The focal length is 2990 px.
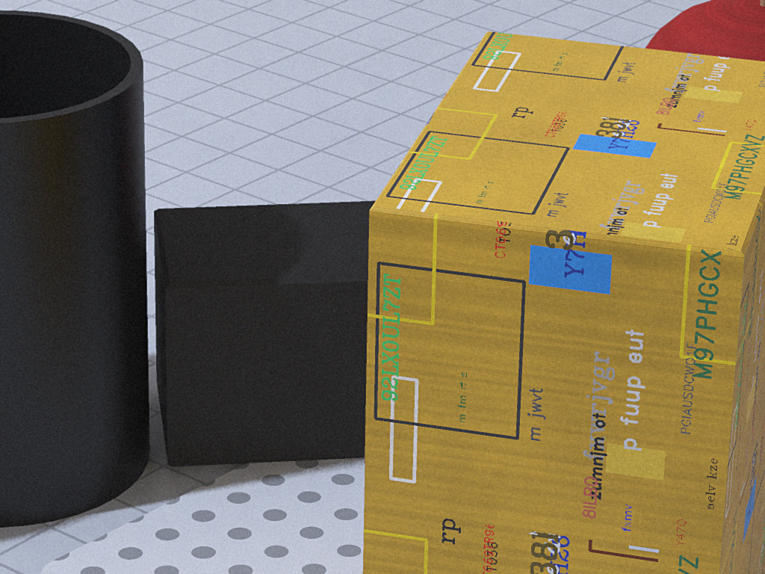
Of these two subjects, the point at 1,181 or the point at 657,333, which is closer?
the point at 657,333

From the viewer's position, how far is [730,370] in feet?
1.88

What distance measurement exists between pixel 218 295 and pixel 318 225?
1.73 inches

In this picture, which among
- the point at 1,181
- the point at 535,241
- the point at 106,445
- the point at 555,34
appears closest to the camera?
the point at 535,241

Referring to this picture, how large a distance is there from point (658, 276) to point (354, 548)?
0.20 meters

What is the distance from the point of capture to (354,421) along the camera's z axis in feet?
2.58

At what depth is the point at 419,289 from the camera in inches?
22.92

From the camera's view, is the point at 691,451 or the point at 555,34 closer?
the point at 691,451

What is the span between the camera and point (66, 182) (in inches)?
28.50

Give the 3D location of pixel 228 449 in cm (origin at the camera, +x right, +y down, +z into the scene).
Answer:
(-4.0, 4.3, 78.4)

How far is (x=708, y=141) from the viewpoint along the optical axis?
61.0cm

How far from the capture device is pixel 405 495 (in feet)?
1.98

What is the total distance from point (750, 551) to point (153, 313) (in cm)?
26.8

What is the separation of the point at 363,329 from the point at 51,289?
3.42 inches

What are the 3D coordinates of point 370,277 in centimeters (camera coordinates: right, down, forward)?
(-0.2, -0.2, 58.4)

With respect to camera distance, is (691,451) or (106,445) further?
(106,445)

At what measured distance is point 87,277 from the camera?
73.9 centimetres

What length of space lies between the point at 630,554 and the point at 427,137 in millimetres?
94

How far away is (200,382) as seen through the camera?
2.542 feet

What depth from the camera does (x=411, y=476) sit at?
0.60 m

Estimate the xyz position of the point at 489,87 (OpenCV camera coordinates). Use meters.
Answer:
(0.023, -0.042, 0.635)

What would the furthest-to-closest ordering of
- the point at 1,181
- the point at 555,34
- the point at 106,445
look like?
the point at 555,34 > the point at 106,445 > the point at 1,181

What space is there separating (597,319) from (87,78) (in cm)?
24.1
